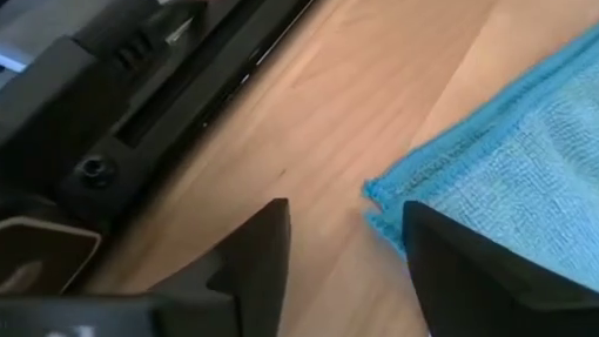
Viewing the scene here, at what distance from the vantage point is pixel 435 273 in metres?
0.085

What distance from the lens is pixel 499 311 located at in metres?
0.062

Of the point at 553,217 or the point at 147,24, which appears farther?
the point at 553,217

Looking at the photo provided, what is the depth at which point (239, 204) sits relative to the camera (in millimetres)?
103

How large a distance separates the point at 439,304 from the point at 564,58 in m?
0.113

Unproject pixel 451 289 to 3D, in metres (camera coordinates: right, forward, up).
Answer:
(0.031, 0.077, -0.025)

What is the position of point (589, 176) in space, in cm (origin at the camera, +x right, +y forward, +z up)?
(10.0, 12.9, -0.3)

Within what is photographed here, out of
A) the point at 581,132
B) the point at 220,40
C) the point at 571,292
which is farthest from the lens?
the point at 581,132

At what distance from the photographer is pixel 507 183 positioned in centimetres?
12.3

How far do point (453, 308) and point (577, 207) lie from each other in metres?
0.081

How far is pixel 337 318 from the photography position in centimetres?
10.6

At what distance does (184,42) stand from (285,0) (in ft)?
0.119

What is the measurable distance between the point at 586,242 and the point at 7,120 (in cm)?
16.5

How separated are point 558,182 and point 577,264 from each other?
27 millimetres

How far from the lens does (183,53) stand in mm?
103

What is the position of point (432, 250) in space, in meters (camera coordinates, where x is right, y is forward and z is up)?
(0.030, 0.085, -0.018)

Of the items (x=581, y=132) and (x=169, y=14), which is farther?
(x=581, y=132)

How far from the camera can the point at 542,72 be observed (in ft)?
0.441

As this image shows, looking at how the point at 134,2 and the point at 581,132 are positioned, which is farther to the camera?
the point at 581,132

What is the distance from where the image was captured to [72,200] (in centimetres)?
9.0

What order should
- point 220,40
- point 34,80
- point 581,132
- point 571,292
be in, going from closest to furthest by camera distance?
point 571,292 < point 34,80 < point 220,40 < point 581,132

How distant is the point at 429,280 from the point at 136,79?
0.276ft

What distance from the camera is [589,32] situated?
0.145 m
